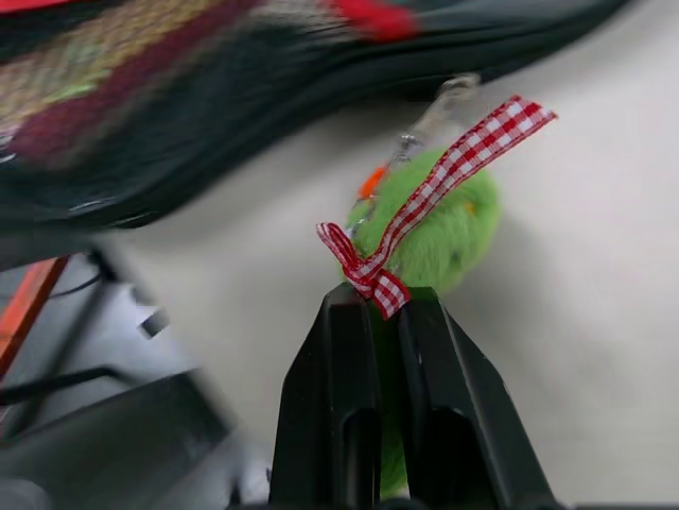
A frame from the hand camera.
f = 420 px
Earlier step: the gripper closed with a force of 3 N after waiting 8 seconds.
How far away from the viewer does the green charm at x=452, y=228 sit (m)?
Approximately 0.091 m
What is the Euclidean distance between the green charm at x=452, y=228 and the surface at x=124, y=194 (m)?
Approximately 0.088 m
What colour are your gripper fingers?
black
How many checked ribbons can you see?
There is one checked ribbon.
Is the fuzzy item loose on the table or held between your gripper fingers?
held between the fingers
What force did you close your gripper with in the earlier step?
3 N
